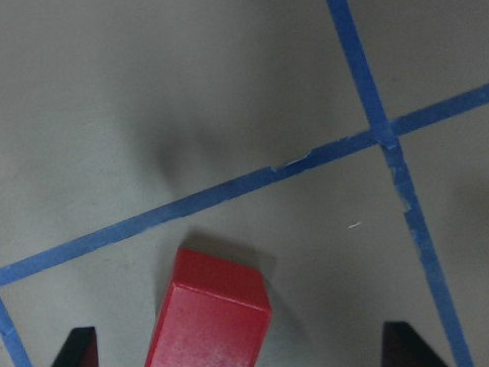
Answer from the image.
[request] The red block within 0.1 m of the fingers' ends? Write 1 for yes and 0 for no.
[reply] 1
